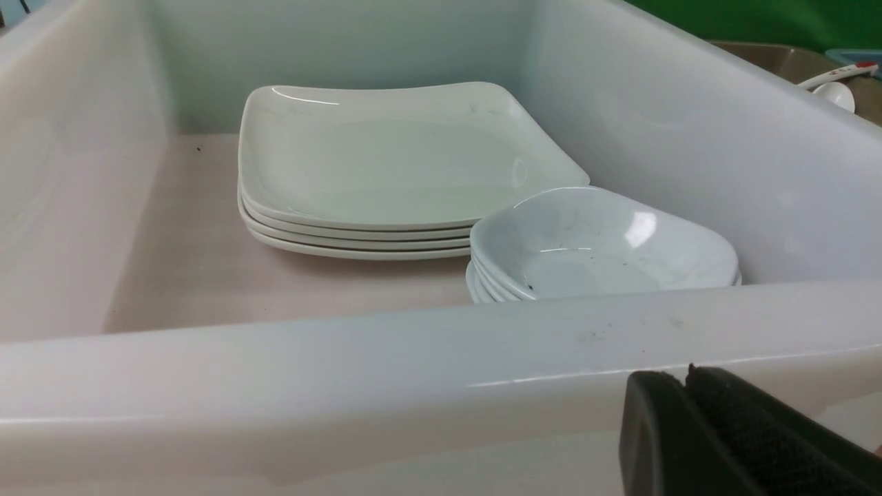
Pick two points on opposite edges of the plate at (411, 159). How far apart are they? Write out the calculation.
Actual size ≈ 24.2 cm
Opposite edges: (239, 160), (565, 154)
Apparent size = √((565 − 239)² + (160 − 154)²) = 326 px
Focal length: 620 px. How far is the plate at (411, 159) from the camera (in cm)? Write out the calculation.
Depth = focal length × actual size ÷ apparent size = 620 × 24.2 ÷ 326 = 46.0 cm
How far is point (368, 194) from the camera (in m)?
0.461
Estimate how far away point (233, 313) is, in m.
0.363
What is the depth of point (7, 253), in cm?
26.8
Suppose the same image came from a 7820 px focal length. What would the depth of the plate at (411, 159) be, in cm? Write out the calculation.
Depth = focal length × actual size ÷ apparent size = 7820 × 24.2 ÷ 326 = 580.5 cm
